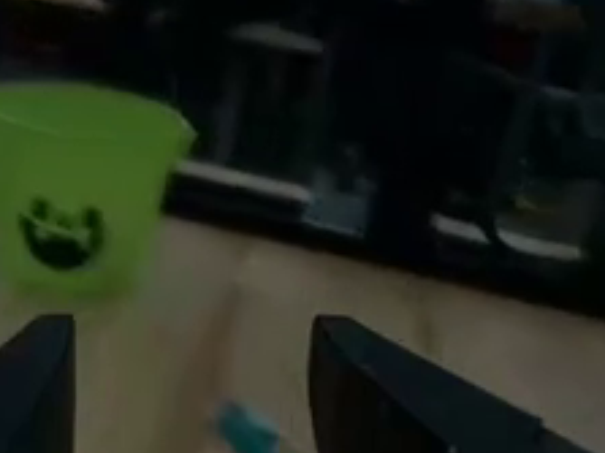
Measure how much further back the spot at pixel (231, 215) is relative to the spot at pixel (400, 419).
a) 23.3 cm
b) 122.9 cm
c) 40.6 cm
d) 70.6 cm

d

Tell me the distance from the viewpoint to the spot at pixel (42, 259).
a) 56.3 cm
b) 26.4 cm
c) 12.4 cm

a

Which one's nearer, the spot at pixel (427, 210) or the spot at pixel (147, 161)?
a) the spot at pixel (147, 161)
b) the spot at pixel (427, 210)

a

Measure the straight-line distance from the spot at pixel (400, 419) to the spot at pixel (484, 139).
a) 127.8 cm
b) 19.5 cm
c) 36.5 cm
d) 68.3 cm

d

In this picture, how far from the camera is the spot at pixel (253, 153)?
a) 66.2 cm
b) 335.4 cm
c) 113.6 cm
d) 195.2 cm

b

